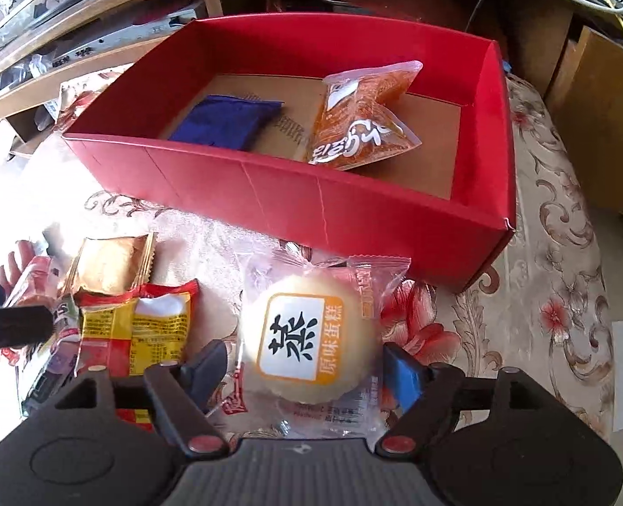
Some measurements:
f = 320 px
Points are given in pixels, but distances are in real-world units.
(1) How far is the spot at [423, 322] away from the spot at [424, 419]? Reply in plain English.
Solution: Approximately 10.5 centimetres.
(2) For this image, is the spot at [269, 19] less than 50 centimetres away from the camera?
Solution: yep
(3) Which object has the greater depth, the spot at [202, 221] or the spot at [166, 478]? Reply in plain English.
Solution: The spot at [202, 221], I'd say.
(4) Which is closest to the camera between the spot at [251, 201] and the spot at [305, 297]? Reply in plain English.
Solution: It looks like the spot at [305, 297] is nearer.
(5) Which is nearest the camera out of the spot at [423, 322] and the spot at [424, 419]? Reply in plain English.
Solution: Closer: the spot at [424, 419]
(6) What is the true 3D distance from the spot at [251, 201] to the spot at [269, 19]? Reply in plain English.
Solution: It's about 19.6 centimetres.
